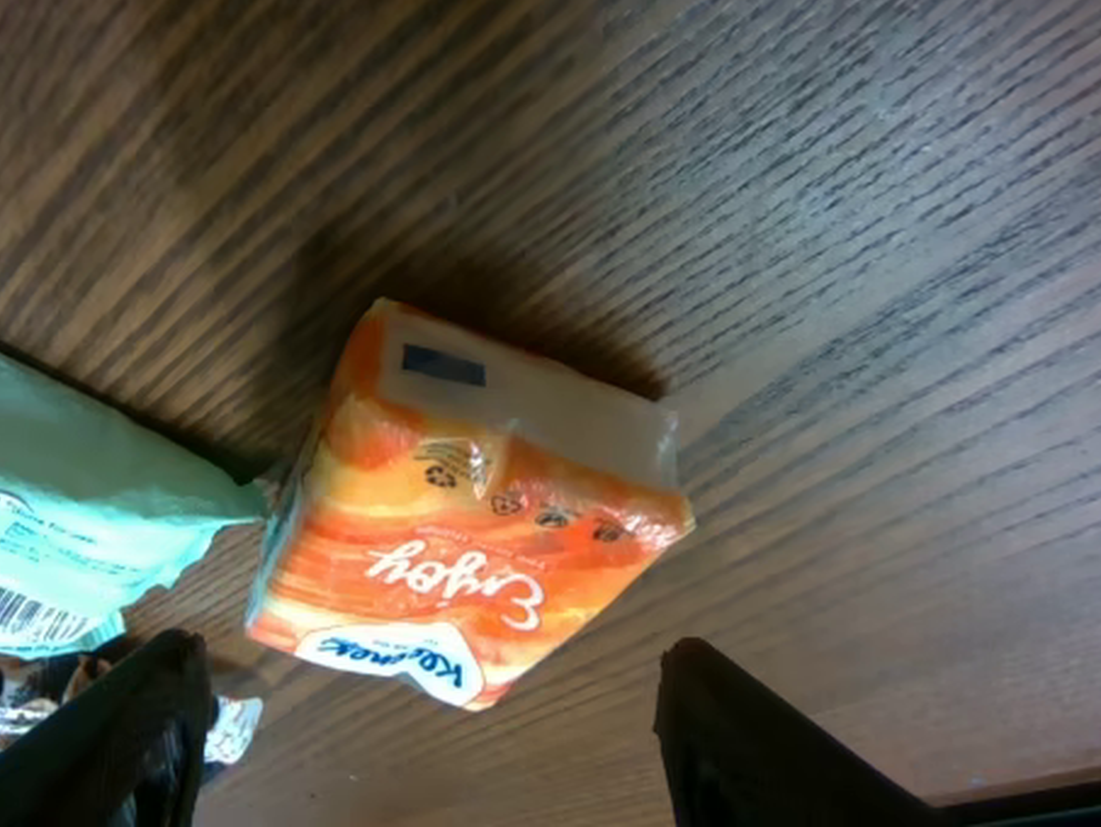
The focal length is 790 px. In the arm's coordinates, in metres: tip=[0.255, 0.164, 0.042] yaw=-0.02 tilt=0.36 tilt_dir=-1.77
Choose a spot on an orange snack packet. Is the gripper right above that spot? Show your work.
Orange snack packet: at (482, 502)
Where the gripper would land: (452, 506)
Error right in the image ≈ 0.004 m
Error up in the image ≈ 0.001 m
Image right, in the arm's axes = (cos(yaw), sin(yaw)) = (cos(-0.02), sin(-0.02)) = (1.000, -0.020)
Image up, in the arm's axes = (-sin(yaw), cos(yaw)) = (0.020, 1.000)
Move = error right * image right + error up * image up = 0.004 * (1.000, -0.020) + 0.001 * (0.020, 1.000) = (0.004, 0.001) m
New position = tip + move = (0.255, 0.164) + (0.004, 0.001) = (0.259, 0.165) m
Length of the move = sqrt(0.004^2 + 0.001^2) = 0.004 m
Lined up (within 0.02 m)? 0.004 < 0.02, so yes
